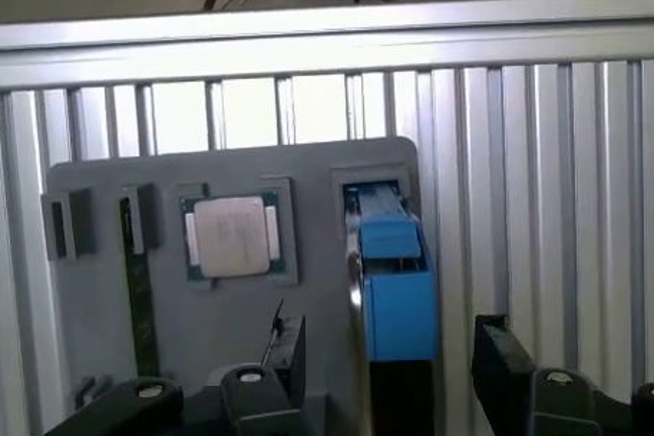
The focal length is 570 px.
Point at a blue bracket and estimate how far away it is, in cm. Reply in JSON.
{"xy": [400, 288], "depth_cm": 16.7}
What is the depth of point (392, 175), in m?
0.307
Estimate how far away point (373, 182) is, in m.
0.309
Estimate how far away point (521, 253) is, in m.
0.325
